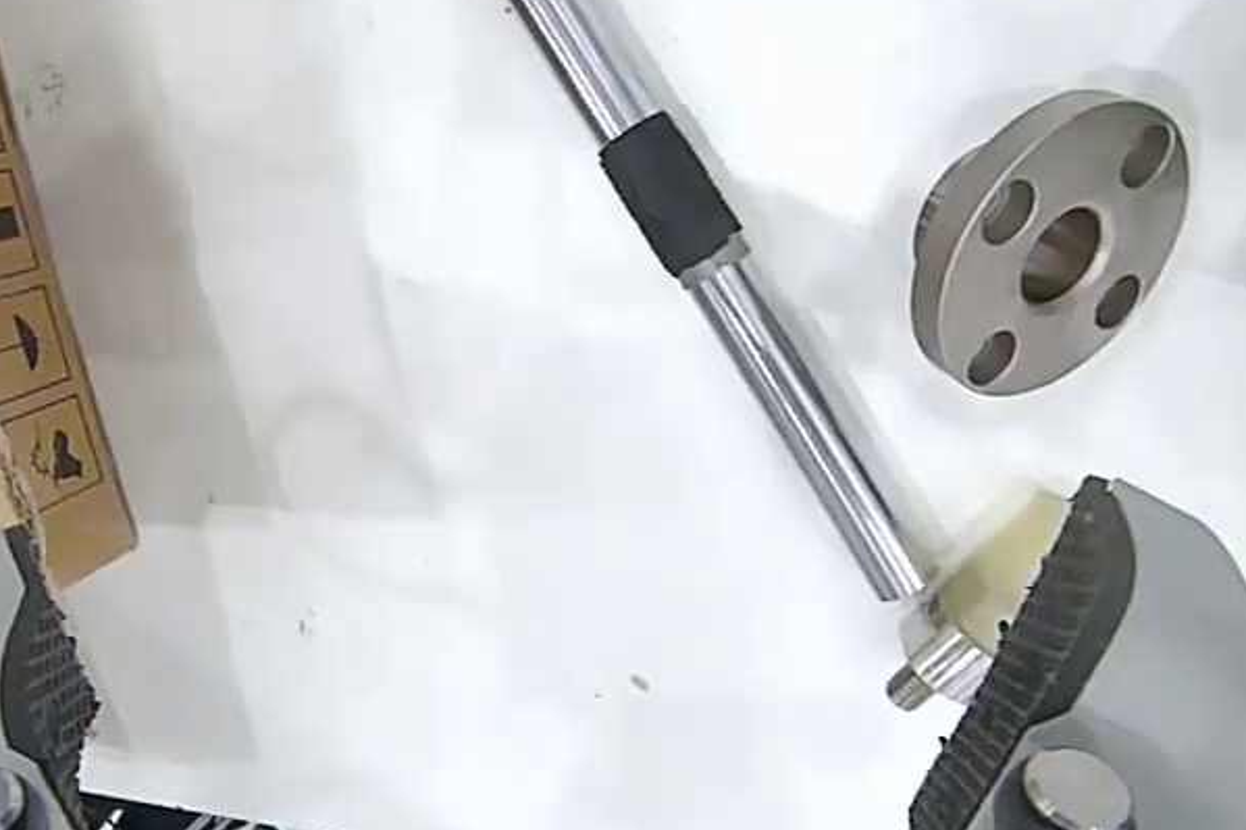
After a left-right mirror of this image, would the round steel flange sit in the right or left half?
left

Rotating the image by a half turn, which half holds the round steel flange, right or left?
left

